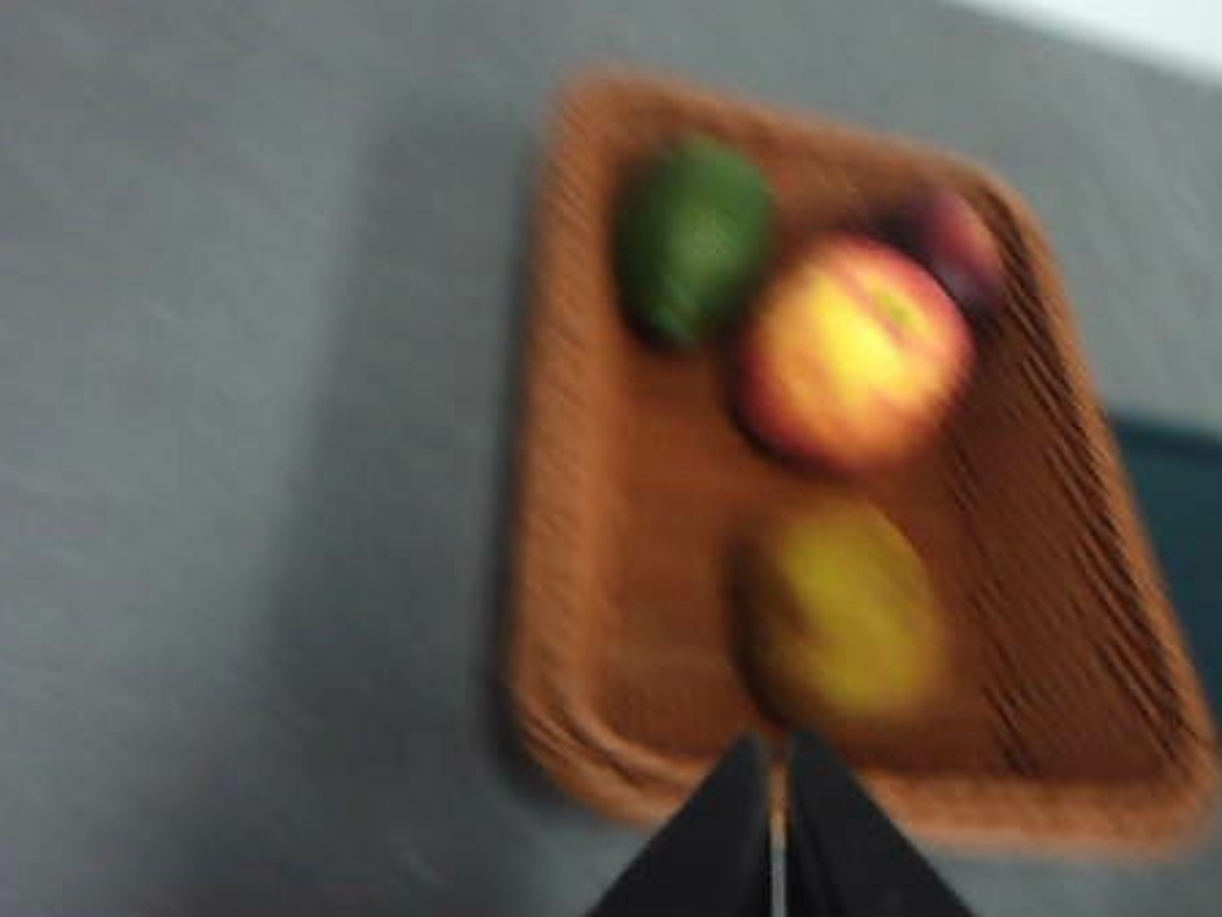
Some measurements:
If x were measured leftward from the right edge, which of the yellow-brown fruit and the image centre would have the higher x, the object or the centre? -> the centre
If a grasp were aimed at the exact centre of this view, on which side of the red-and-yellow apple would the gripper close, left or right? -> left
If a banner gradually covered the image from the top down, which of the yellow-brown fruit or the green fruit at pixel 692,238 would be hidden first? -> the green fruit
